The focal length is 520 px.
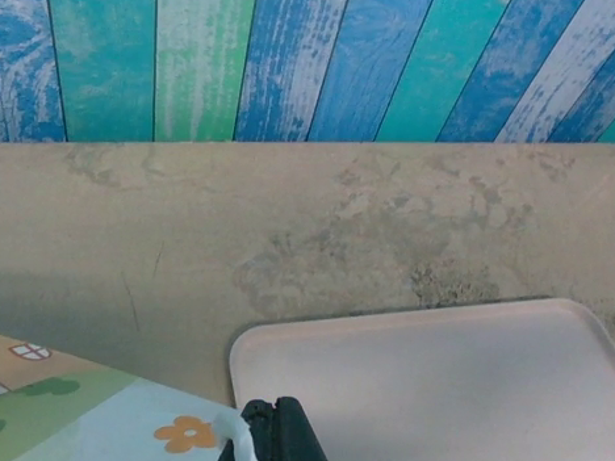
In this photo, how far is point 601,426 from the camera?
0.468 meters

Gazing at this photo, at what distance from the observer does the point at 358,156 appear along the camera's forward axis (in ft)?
2.072

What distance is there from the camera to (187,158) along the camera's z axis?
0.560 m

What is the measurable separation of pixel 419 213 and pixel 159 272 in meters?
0.299

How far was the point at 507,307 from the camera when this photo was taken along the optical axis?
20.78 inches

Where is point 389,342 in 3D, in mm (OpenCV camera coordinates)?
(74, 102, 470)

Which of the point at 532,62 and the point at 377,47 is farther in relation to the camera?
the point at 532,62

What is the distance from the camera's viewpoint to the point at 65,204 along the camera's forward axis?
0.479 meters

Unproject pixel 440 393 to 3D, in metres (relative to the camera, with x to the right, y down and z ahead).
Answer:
(0.116, 0.142, 0.450)

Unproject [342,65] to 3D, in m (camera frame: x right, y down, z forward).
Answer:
(0.038, -0.186, 0.587)

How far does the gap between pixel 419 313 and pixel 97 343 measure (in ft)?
0.950

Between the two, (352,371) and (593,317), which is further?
(593,317)

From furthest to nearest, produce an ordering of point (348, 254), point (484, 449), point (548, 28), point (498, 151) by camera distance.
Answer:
1. point (498, 151)
2. point (548, 28)
3. point (348, 254)
4. point (484, 449)

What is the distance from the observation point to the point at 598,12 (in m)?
0.632

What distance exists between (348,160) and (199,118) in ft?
0.599

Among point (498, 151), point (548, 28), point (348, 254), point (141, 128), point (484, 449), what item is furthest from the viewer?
point (498, 151)

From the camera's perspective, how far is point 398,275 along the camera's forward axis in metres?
0.526

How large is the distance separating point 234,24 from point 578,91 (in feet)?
1.598

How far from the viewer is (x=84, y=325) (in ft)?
1.337

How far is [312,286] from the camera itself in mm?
491

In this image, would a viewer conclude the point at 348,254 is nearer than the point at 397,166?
Yes

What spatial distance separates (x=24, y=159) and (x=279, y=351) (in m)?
0.323

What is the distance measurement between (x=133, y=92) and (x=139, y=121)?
3.7 cm
